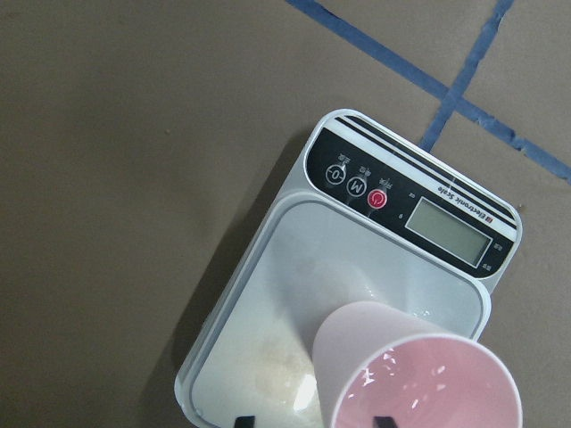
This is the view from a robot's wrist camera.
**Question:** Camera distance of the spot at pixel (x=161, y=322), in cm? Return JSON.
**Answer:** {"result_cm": 25.9}

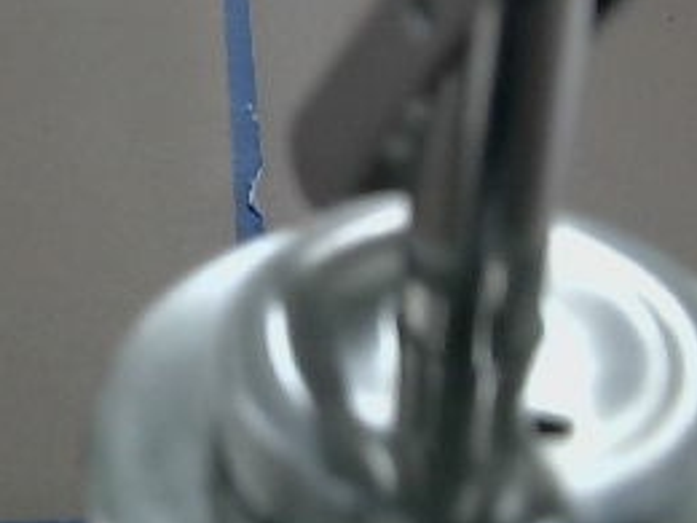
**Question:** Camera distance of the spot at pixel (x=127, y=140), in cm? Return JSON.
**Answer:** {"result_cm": 40.7}

